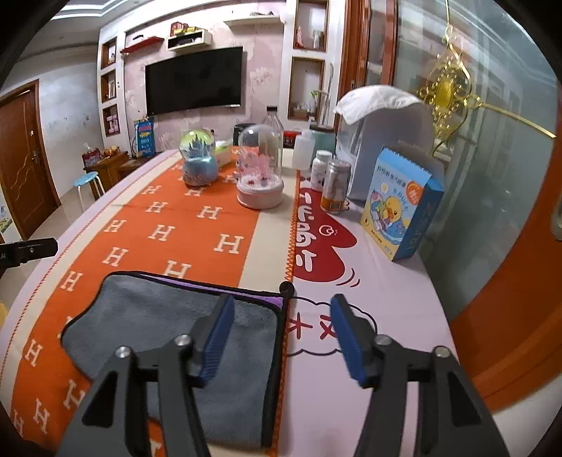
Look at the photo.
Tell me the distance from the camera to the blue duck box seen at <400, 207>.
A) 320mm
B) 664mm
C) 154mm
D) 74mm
A) 320mm
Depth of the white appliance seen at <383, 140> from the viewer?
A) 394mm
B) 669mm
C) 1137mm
A) 394mm
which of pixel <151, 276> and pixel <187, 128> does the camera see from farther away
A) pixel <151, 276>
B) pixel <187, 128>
B) pixel <187, 128>
